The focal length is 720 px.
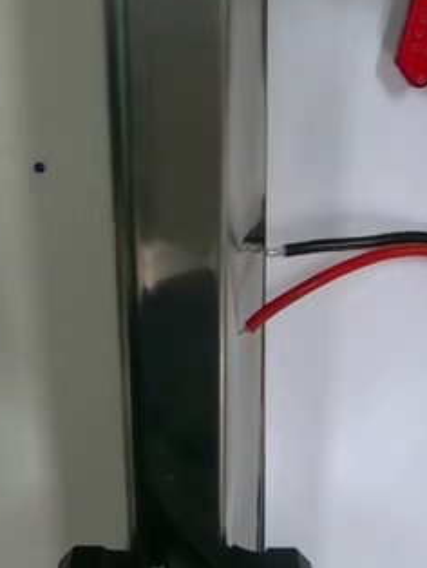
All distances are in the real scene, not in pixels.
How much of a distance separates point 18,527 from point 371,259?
77 mm

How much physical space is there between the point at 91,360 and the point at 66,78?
0.150 feet

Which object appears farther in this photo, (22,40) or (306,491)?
(306,491)

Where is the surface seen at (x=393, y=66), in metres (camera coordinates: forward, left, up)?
(0.109, -0.028, 0.034)

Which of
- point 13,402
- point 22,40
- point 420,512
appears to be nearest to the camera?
point 22,40

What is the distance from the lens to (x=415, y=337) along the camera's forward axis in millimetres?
128

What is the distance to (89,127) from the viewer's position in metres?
0.103

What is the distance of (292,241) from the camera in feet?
0.382

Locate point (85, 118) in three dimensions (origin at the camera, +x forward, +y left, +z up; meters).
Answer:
(0.102, 0.019, 0.024)

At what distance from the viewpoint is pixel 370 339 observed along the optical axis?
127 millimetres

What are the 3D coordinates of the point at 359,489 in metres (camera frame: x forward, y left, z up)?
(0.139, -0.027, -0.038)

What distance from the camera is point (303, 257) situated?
0.387 feet

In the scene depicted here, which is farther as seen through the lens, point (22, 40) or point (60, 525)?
point (60, 525)

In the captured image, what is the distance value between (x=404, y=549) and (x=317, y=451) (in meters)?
0.032

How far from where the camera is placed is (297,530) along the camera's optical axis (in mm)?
140

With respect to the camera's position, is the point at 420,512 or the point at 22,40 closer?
the point at 22,40

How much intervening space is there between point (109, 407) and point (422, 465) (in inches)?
2.42

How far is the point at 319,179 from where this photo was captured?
0.370 ft

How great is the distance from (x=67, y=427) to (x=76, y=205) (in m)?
0.039

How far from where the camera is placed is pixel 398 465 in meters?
0.139

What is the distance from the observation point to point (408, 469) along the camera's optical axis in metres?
0.140

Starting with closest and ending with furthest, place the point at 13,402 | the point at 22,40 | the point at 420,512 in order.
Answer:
the point at 22,40
the point at 13,402
the point at 420,512
